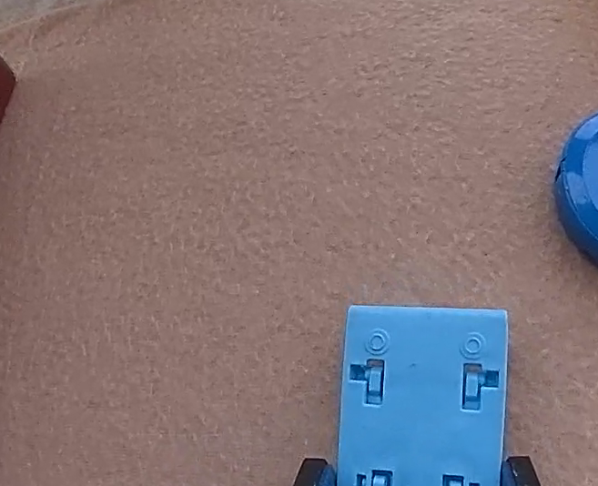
(1) Do you think the spot at column 316, row 93 or the blue phone stand seen at column 420, row 471 is closer to the camera? Tell me briefly.
Solution: It looks like the blue phone stand seen at column 420, row 471 is nearer.
(2) Give me the range from the camera to the spot at column 166, row 296. Tell me briefly.
Solution: Around 0.160m.
(3) which one closer to camera, the spot at column 579, row 393 or the spot at column 387, row 279? Tell me briefly.
Solution: The spot at column 579, row 393.
(4) Tell me the distance from the viewpoint to the spot at column 410, row 37. Tell me briefly.
Solution: It's 0.178m away.
(5) depth of the spot at column 329, row 146
Tell me briefly.
Solution: Somewhere near 0.167m.
(6) From the camera, how far is the spot at column 225, row 443? Tell me briefly.
Solution: The spot at column 225, row 443 sits about 0.140m away.
(7) Please compute the straight-line distance between the blue phone stand seen at column 420, row 471 and the spot at column 316, row 93. Tell me briefly.
Solution: Looks like 0.119m.
